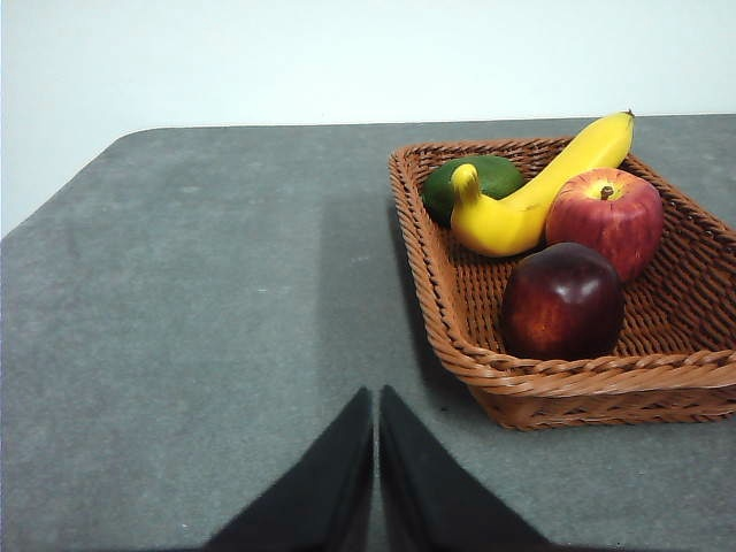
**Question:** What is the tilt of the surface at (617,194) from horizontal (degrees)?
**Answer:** 14

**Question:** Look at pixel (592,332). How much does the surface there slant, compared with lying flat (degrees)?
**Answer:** 78

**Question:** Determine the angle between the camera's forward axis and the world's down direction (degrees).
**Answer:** 57

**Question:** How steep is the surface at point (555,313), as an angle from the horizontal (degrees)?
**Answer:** 67

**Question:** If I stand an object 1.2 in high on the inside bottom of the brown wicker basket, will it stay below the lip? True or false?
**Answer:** true

